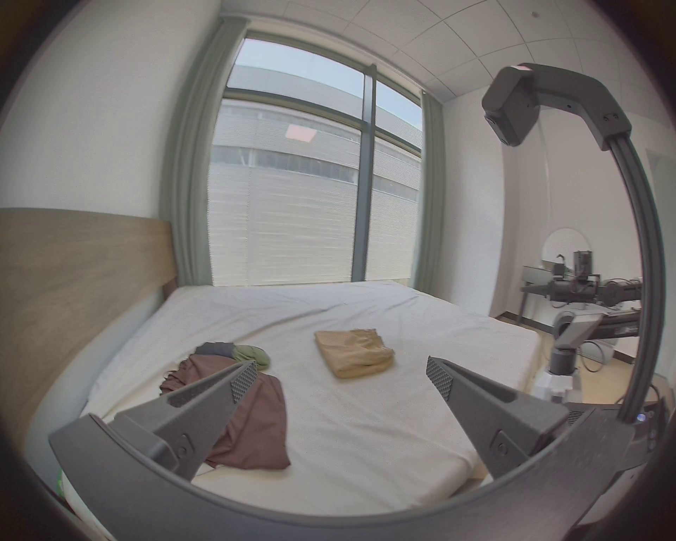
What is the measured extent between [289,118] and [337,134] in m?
0.492

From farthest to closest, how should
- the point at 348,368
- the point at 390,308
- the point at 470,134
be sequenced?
the point at 470,134 → the point at 390,308 → the point at 348,368

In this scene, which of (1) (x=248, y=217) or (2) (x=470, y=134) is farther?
(2) (x=470, y=134)

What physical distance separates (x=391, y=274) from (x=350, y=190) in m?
1.024

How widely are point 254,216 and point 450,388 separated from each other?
1.575m

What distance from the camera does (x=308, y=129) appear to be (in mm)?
1416

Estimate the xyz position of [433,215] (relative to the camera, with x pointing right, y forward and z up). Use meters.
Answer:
(1.134, 1.983, 0.657)

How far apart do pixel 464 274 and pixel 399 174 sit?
138.0cm

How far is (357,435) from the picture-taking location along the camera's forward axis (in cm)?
32.1

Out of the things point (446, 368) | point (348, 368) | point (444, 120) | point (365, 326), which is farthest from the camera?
point (444, 120)

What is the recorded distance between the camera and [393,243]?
197.5 cm

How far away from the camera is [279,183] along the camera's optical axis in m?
1.415

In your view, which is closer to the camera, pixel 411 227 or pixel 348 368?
pixel 348 368

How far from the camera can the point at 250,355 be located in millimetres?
503

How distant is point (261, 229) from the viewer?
1.412 metres

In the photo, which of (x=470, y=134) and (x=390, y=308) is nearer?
(x=390, y=308)

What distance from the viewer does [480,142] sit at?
5.004 feet

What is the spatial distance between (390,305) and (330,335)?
601mm

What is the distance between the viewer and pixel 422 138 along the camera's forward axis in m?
1.821

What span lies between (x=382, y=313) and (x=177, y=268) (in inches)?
55.92

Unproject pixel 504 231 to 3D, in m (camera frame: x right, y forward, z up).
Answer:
(1.771, 1.503, 0.418)

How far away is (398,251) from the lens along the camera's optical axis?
2.027m

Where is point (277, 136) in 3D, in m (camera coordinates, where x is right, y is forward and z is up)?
(-0.522, 1.318, 1.159)
